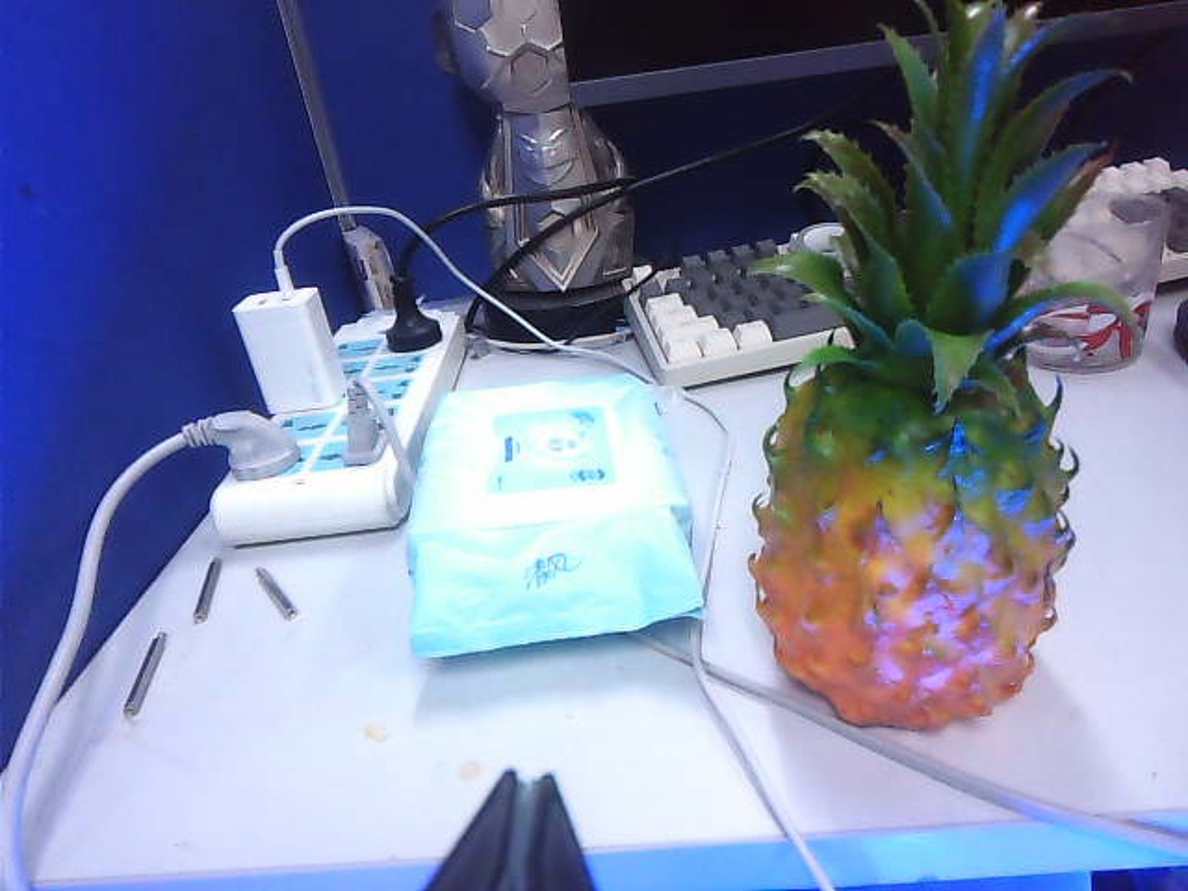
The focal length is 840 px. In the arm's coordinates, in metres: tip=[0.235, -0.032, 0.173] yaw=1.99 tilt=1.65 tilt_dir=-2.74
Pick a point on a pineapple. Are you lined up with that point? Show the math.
Pineapple: pixel (914, 539)
Spot straight below the gripper: below the image
Error right in the image ≈ 0.085 m
Error up in the image ≈ 0.134 m
Image right, in the arm's axes = (cos(yaw), sin(yaw)) = (cos(1.99), sin(1.99)) = (-0.407, 0.913)
Image up, in the arm's axes = (-sin(yaw), cos(yaw)) = (-0.913, -0.407)
Move = error right × image right + error up × image up = 0.085 × (-0.407, 0.913) + 0.134 × (-0.913, -0.407) = (-0.157, 0.023) m
Target = tip + move = (0.235, -0.032) + (-0.157, 0.023) = (0.078, -0.009) m
Distance to move = √((-0.157)² + 0.023²) = 0.159 m
Lined up (within 0.02 m)? 0.159 ≥ 0.02, so no
